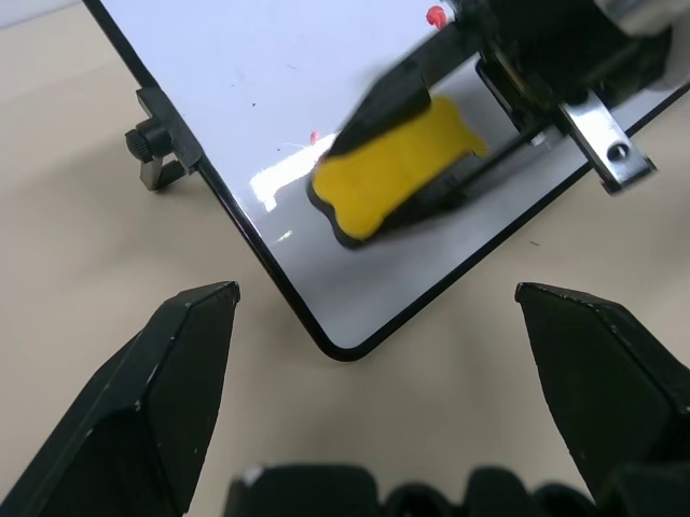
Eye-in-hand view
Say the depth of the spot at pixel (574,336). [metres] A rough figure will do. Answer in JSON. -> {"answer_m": 0.08}
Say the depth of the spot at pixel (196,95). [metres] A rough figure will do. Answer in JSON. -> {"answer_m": 0.16}
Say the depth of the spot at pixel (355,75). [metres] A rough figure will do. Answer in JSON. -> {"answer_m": 0.18}
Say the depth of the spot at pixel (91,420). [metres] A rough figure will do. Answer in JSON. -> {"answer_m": 0.06}
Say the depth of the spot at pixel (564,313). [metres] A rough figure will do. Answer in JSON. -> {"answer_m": 0.09}
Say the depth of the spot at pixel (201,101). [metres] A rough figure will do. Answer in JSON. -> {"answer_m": 0.16}
